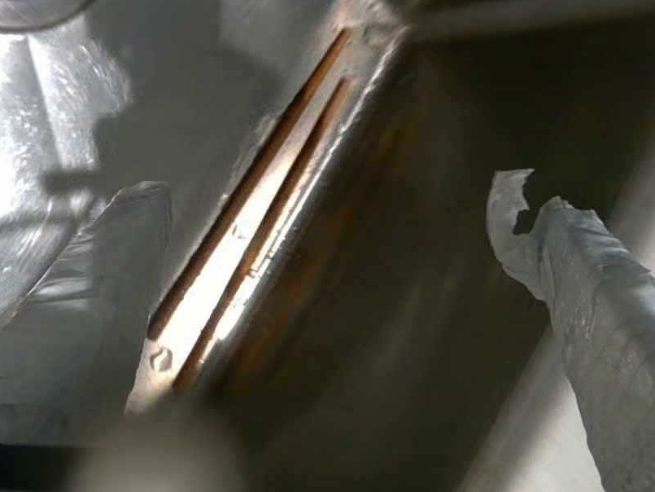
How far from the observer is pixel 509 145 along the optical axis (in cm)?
26.4

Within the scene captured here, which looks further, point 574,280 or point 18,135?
point 18,135

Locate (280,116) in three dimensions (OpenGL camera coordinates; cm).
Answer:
(-3.2, 8.4, -34.1)

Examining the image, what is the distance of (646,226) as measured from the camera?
0.679 ft

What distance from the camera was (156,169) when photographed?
311mm

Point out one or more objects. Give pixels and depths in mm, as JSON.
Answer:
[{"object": "chopsticks", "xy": [243, 190], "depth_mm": 339}]

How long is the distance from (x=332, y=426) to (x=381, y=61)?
232mm

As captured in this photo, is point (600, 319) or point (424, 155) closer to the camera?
point (600, 319)

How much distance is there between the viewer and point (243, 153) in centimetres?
33.5

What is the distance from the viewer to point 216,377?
13.33 inches

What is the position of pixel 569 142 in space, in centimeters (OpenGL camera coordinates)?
(10.9, 4.7, -24.1)

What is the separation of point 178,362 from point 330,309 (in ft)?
0.348

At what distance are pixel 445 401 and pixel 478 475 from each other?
3.2 cm

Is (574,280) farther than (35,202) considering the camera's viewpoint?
No

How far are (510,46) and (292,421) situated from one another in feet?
0.776

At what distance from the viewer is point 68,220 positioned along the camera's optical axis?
29.2 centimetres

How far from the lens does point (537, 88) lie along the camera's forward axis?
265 mm

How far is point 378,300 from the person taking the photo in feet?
0.926
